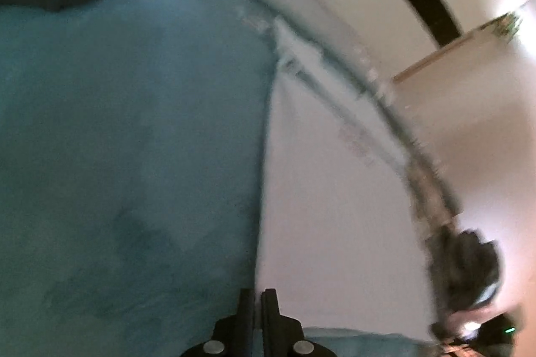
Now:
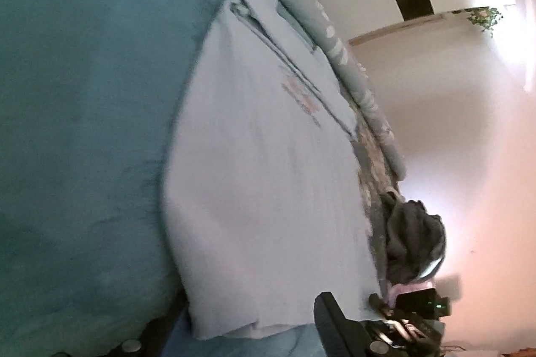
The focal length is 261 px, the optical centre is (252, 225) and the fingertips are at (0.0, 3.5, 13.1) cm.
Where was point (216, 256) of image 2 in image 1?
[292, 272]
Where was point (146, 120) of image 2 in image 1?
[235, 165]
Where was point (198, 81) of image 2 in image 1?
[270, 137]
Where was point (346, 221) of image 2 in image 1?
[402, 252]
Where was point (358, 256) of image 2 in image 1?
[415, 284]
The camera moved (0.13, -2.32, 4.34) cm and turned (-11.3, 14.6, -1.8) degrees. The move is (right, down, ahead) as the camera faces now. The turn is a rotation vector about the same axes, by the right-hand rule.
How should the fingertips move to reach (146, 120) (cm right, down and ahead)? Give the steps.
In image 1: (235, 165)
Lens distortion: too large to triangulate
Depth ≈ 12.0 cm
Right of the camera ≈ -5.5 cm
Down from the camera ≈ -5.5 cm
Offset = (right, down, depth) - fingertips = (-5.5, -5.5, 12.0) - (0.0, 3.5, 13.1) = (-5.5, -9.0, -1.1) cm
Between the fingers? no
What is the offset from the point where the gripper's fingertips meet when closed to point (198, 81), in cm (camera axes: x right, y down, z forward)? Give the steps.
In image 1: (270, 137)
Lens distortion: too large to triangulate
Depth ≈ 15.4 cm
Right of the camera ≈ -3.7 cm
Down from the camera ≈ -9.7 cm
Offset = (right, down, depth) - fingertips = (-3.7, -9.7, 15.4) - (0.0, 3.5, 13.1) = (-3.7, -13.2, 2.3) cm
Between the fingers? no
